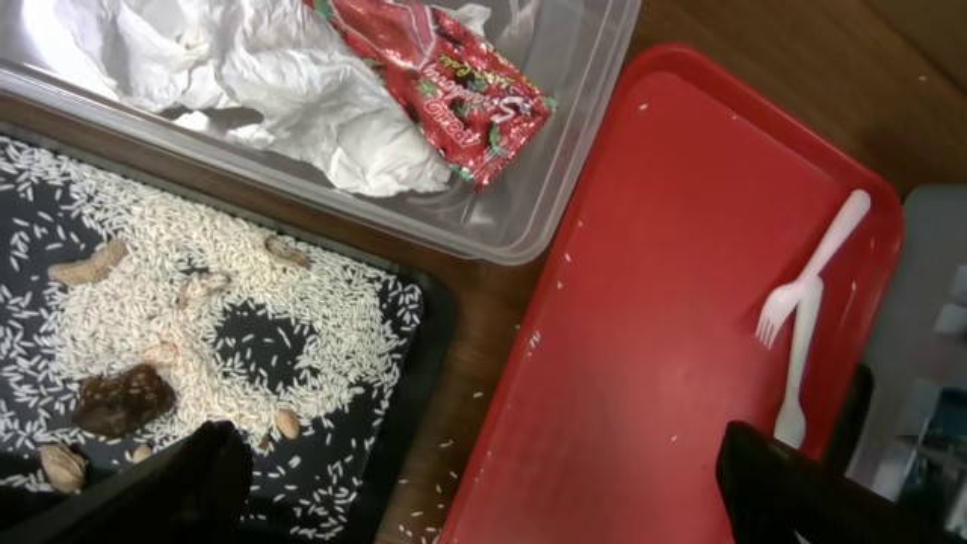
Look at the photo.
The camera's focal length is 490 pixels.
Prompt: To aim at the crumpled tissue @ 259,61, where should the TCP go, across and up or down? Report lengths in inches.
Response: Approximately 3.9 inches to the left and 2.4 inches up.

Prompt: What move in the plane normal to the approach direction makes the tool tip face the red-and-white wrapper @ 452,76 head-on? Report lengths in inches.
Response: Move 0.6 inches to the left and 2.1 inches up.

